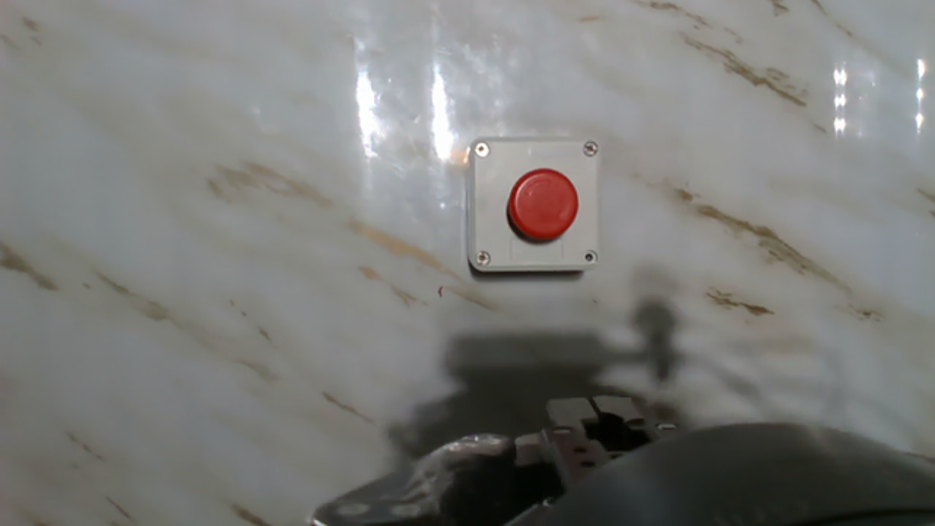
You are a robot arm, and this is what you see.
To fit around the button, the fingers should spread 0.035 m.
